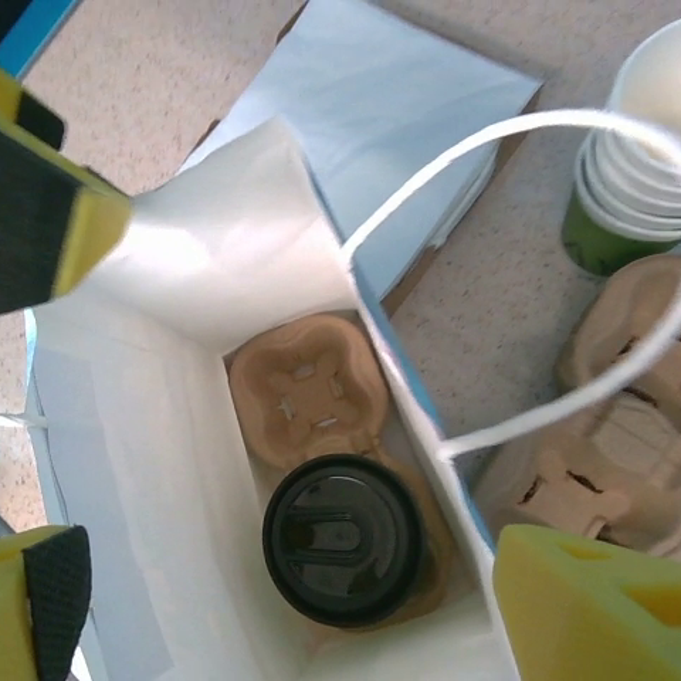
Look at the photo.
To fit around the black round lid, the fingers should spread 8.7 cm.
